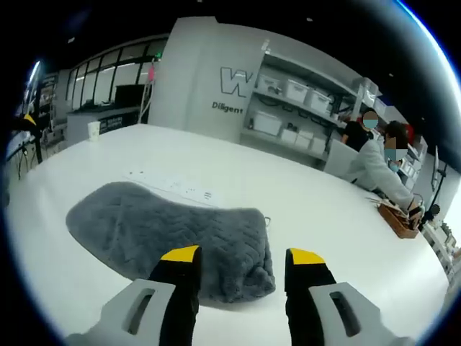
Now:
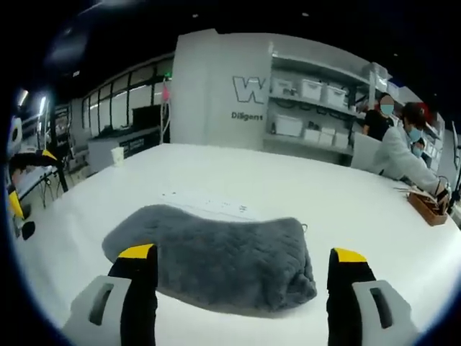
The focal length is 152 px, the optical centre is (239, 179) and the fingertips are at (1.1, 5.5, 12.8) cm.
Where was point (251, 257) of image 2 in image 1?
[209, 244]
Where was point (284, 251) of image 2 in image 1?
[243, 241]
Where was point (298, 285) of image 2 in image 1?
[255, 278]
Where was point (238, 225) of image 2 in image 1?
[199, 211]
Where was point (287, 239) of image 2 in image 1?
[248, 230]
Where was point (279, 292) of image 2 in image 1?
[235, 283]
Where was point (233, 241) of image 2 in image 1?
[192, 226]
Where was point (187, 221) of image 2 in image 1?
[150, 202]
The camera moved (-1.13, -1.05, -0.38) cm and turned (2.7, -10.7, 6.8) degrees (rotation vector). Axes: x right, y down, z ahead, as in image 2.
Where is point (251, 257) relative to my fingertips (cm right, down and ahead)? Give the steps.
Match in image 1: (209, 244)
Lens distortion: small
With the camera's turn undone = (209, 244) rotated by (-2.7, 10.7, -6.8) degrees = (246, 253)
Parallax in x = 246 − 251 = -5 px, too small to triangulate
Depth by eye ≈ 19.9 cm
Right of the camera ≈ 1.7 cm
Down from the camera ≈ 11.3 cm
From the fingertips = (right, down, depth) − fingertips = (1.7, 11.3, 19.9) − (1.1, 5.5, 12.8) = (0.6, 5.8, 7.1) cm
Between the fingers? no
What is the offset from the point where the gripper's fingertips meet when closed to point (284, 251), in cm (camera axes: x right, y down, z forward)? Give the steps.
Match in image 1: (243, 241)
Lens distortion: too large to triangulate
Depth by eye ≈ 19.7 cm
Right of the camera ≈ 6.7 cm
Down from the camera ≈ 10.6 cm
From the fingertips = (right, down, depth) − fingertips = (6.7, 10.6, 19.7) − (1.1, 5.5, 12.8) = (5.6, 5.1, 6.9) cm
Between the fingers? no
